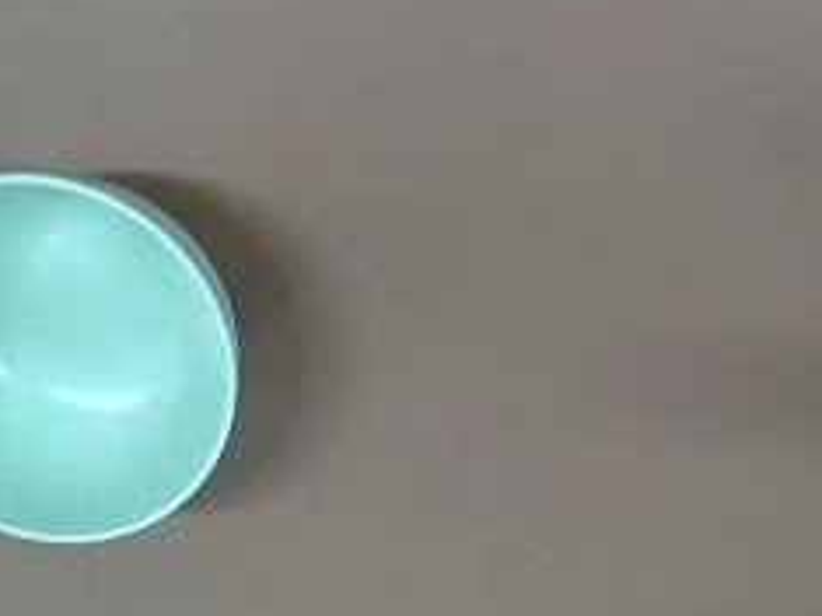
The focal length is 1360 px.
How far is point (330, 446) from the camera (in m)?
0.52
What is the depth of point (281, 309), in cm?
50.7
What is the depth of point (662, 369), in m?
0.50
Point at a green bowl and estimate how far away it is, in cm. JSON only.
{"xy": [43, 323], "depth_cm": 50.8}
